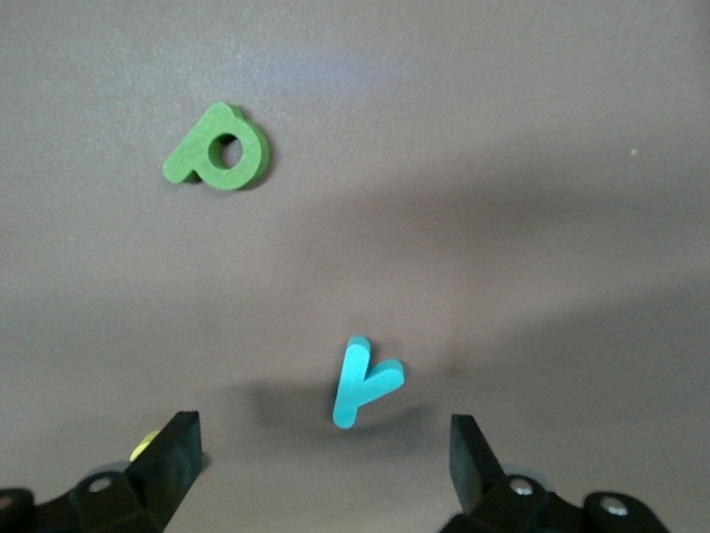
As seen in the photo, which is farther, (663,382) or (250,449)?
(250,449)

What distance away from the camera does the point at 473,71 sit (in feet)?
0.43

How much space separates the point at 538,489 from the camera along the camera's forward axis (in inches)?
4.07

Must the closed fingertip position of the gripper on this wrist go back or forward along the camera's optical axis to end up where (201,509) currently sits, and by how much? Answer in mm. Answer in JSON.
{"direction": "forward", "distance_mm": 24}

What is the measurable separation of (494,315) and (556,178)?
50 millimetres

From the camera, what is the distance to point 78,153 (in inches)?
5.93

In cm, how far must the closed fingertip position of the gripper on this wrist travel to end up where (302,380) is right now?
2.0

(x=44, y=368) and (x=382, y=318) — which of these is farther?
(x=44, y=368)

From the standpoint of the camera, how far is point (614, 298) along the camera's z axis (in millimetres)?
145

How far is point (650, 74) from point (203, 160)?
0.14m

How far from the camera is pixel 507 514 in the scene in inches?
3.77

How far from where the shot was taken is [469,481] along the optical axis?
0.12 meters

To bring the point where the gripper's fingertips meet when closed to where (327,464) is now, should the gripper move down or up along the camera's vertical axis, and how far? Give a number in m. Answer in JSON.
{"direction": "down", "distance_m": 0.020}

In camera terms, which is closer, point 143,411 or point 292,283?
point 292,283

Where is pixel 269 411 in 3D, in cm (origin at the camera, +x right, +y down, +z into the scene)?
(-3.5, 5.7, 17.1)

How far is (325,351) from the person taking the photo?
16.1cm

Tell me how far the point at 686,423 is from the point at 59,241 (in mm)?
241

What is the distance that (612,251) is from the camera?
0.14m

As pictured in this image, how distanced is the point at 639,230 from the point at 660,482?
0.324ft

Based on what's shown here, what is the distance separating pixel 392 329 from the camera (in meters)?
0.16

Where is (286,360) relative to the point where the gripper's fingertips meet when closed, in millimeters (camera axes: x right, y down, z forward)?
(-16, -25, 0)

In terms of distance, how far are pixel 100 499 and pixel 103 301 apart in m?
0.09

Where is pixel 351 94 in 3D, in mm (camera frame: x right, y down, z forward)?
(-2, -55, 137)

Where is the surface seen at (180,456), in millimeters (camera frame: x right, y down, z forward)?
(-55, 59, 133)

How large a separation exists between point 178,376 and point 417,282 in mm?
102
